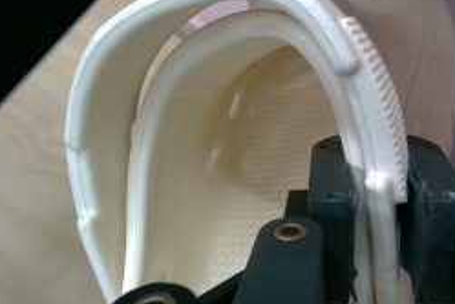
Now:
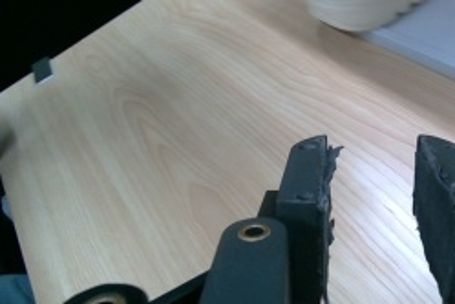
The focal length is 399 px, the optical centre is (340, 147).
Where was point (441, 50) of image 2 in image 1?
out of view
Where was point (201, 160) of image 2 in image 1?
out of view
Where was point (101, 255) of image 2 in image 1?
out of view
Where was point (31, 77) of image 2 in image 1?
out of view
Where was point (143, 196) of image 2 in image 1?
out of view
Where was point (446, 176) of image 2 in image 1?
on the gripper
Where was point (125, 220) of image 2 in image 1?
out of view
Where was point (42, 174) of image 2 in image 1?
out of view
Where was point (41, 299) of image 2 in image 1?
out of view
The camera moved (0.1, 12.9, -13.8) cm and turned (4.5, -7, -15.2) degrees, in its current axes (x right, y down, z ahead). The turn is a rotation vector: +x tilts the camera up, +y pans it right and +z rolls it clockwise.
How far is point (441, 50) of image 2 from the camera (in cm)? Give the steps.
Match in image 1: out of view, so can't triangulate
Depth ~ 30.1 cm
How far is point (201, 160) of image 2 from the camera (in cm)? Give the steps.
Match in image 1: out of view, so can't triangulate
Depth ~ 30.9 cm
